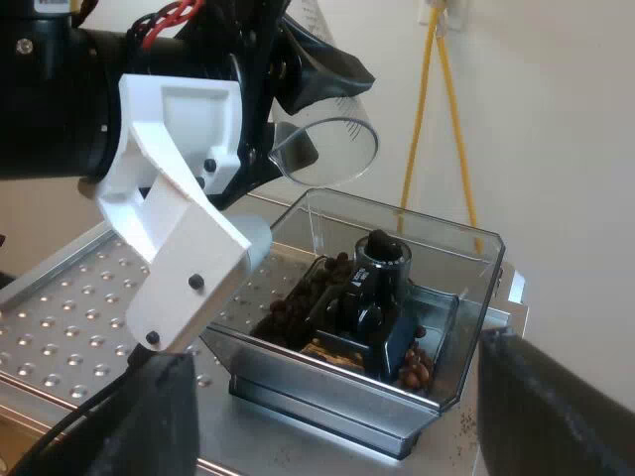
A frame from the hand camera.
**Question:** depth from camera for the hopper at [466, 297]
In mm, please.
**Answer:** 377 mm.

**Question:** Let me know the depth of the beans at [298, 307]. In mm, please.
**Answer:** 366 mm.

**Question:** Is it the case that pixel [31, 72] lies farther from the camera than pixel [555, 109]? Return a boolean.
**Answer:** False

**Question:** What distance is pixel [273, 158] from the camera at, in mm?
**Answer:** 318 mm.

**Question:** How far does the camera sit from pixel [22, 425], in mm?
**Answer:** 307 mm.

**Question:** How far off is pixel [466, 433] from whoever took this picture, in mm?
**Answer:** 318 mm.

**Question:** From the camera, how far is pixel [335, 152], in mm?
**Answer:** 336 mm.

**Question:** What depth would a depth sensor at the camera report for pixel [72, 391], in mm?
**Answer:** 319 mm.

